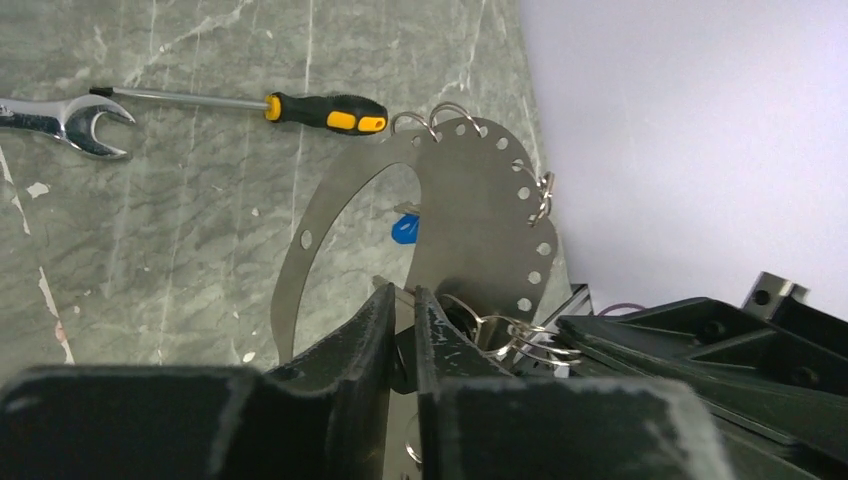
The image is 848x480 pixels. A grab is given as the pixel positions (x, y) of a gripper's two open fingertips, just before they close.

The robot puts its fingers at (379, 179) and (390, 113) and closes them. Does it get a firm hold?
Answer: No

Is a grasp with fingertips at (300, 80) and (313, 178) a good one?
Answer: No

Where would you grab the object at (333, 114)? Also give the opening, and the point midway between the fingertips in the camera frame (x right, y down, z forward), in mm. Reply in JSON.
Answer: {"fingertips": [[330, 73], [334, 160]], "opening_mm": 70, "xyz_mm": [-71, -98, 337]}

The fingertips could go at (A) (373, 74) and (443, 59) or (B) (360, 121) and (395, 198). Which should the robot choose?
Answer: B

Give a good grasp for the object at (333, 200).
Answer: [[353, 127], [398, 257]]

